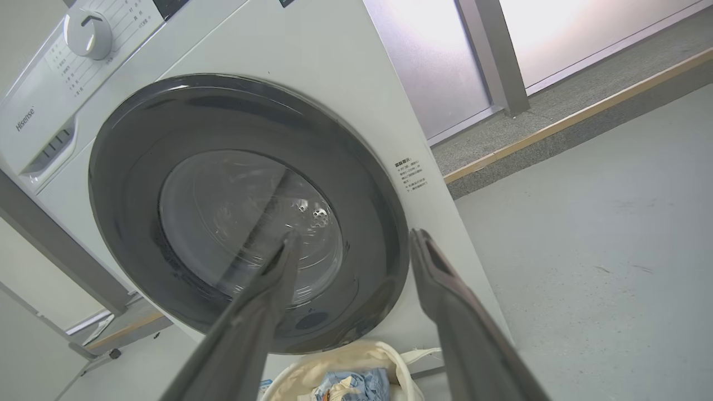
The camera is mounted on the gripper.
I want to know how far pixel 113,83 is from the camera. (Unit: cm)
around 34.6 centimeters
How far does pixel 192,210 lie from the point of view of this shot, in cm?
around 45.4 centimeters
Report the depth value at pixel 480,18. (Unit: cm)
around 100.6 centimeters
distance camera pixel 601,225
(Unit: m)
around 0.673 meters
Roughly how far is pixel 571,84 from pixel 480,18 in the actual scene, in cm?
around 49.2 centimeters
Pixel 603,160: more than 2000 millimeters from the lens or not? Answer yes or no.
no
